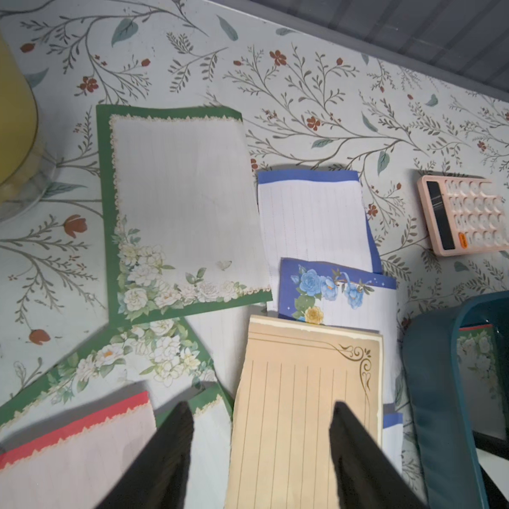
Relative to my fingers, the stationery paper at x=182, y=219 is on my left.
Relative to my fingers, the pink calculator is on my right.
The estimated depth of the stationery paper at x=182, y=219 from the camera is 0.235 m.
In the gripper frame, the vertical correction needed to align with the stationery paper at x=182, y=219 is 0.005 m up.
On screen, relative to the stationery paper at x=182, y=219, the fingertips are lower.
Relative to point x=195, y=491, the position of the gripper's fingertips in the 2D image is higher.
